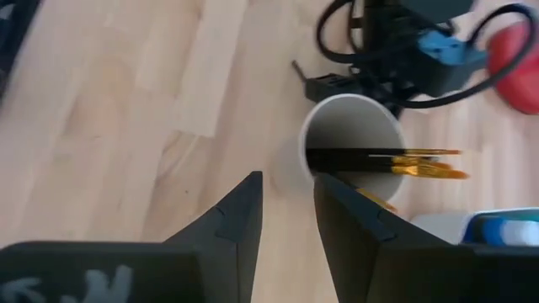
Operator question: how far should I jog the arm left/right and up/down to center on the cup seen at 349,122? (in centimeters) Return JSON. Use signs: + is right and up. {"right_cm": 5.7, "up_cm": 0.0}
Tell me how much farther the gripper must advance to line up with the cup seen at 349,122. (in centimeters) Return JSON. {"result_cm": 12.4}
